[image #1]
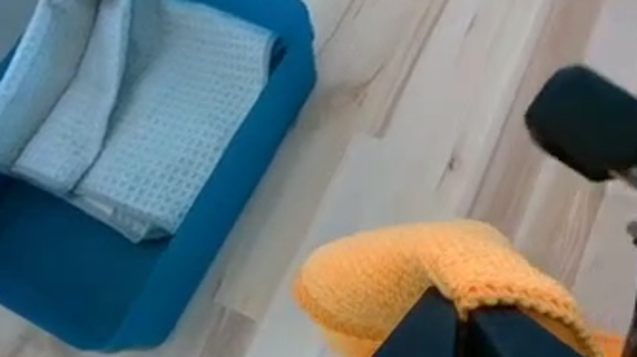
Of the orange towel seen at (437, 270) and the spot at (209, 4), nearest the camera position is the orange towel seen at (437, 270).
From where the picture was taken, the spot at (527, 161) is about 0.407 m away.
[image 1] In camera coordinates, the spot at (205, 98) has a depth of 0.463 m.
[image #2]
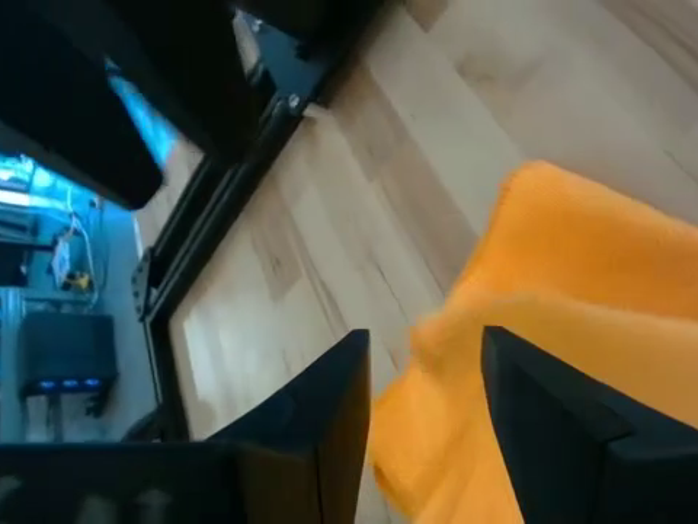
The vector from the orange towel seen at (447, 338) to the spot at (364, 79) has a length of 0.193 m.
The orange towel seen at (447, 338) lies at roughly 0.234 m from the camera.
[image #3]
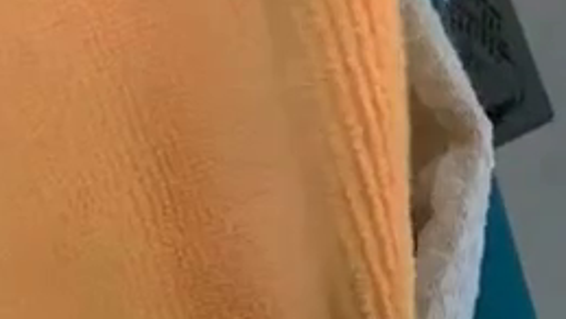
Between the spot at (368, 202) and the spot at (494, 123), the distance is 0.543 m.
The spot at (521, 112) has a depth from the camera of 0.637 m.
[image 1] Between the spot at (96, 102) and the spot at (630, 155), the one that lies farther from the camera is the spot at (96, 102).
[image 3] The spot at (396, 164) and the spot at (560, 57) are 1.568 m apart.
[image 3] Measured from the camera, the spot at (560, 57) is 1.550 m away.
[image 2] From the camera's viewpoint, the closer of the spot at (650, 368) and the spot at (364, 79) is the spot at (650, 368).
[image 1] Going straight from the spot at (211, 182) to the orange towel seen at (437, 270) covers 0.288 m.
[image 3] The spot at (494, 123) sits 0.622 m from the camera.
